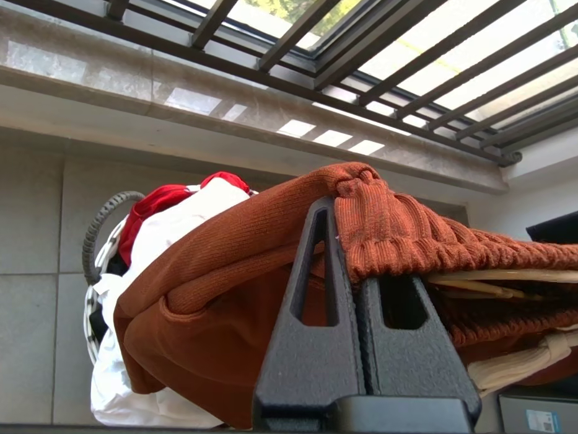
<question>How far do you reckon the point at (x=72, y=53) is from the point at (x=173, y=100), in cm? Roughly is fine. Say it as you would aloud.</question>
<answer>Sixteen centimetres</answer>
<question>I need to know if the point at (x=560, y=191) is closer than 200 centimetres to the camera. Answer yes or no.</question>
<answer>Yes</answer>
<question>Estimate how far from the lens the point at (x=173, y=100) is. In cm, please. Roughly is fine. Say it as you would aloud.</question>
<answer>Seventy-one centimetres</answer>
<question>Is the point at (x=569, y=123) farther from the camera than the point at (x=72, y=53), or is it the other way around?</question>
<answer>The point at (x=569, y=123)</answer>
